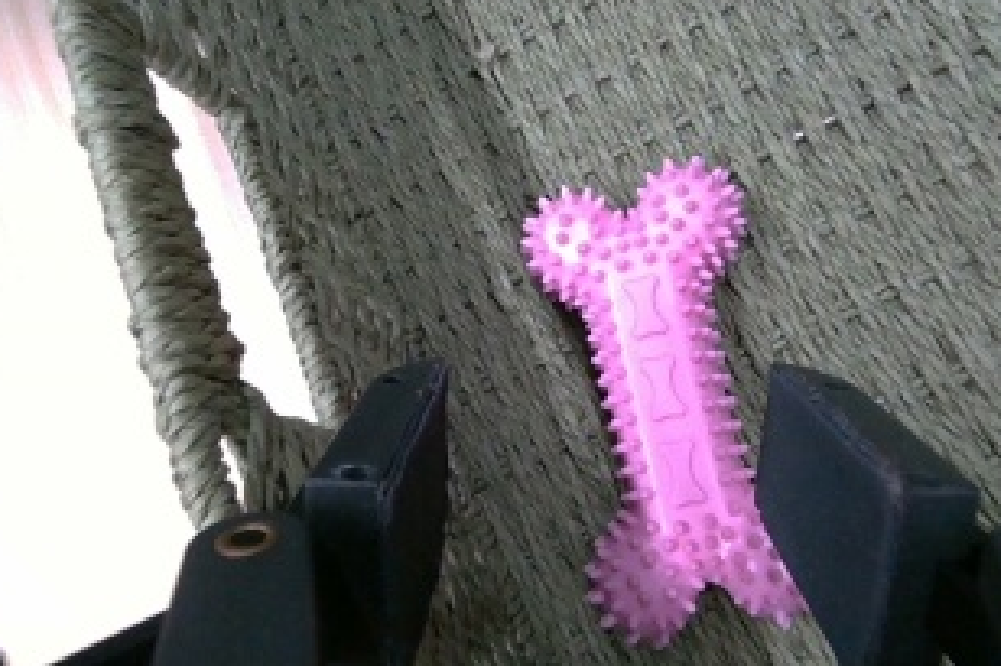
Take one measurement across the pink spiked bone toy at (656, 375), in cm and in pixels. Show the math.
True size ≈ 9.7 cm
Endpoints: (630, 212), (695, 610)
Size in pixels = √((695 − 630)² + (610 − 212)²) = 403 px
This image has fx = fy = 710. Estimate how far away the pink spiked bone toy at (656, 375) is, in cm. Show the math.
Depth = focal length × true size ÷ size in pixels = 710 × 9.7 ÷ 403 = 17.1 cm
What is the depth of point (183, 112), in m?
0.26
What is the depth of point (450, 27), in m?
0.23
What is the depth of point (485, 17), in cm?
22.8
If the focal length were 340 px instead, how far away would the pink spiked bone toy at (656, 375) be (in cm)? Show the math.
Depth = focal length × true size ÷ size in pixels = 340 × 9.7 ÷ 403 = 8.2 cm
